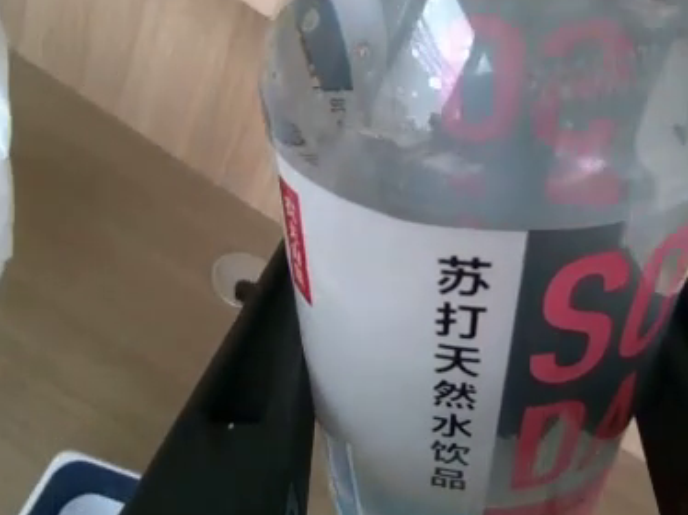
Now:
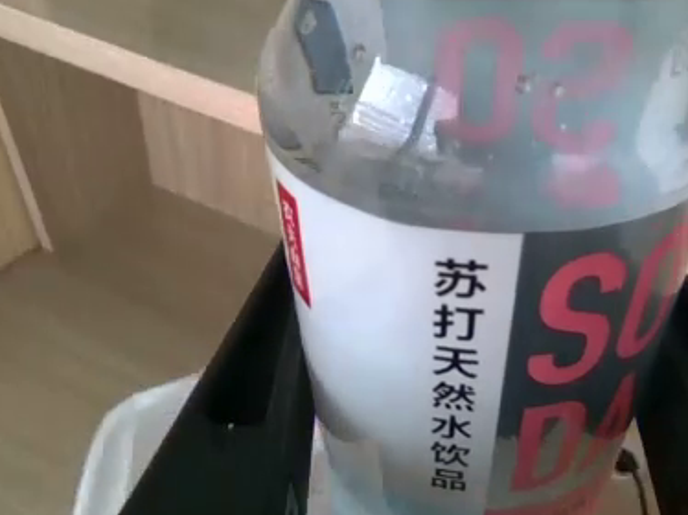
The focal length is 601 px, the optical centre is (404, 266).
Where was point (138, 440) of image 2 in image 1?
out of view
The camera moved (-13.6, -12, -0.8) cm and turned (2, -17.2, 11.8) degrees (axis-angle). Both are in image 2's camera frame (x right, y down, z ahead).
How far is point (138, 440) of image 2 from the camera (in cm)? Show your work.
Match in image 1: out of view, so can't triangulate
Estimated depth ~ 34.7 cm
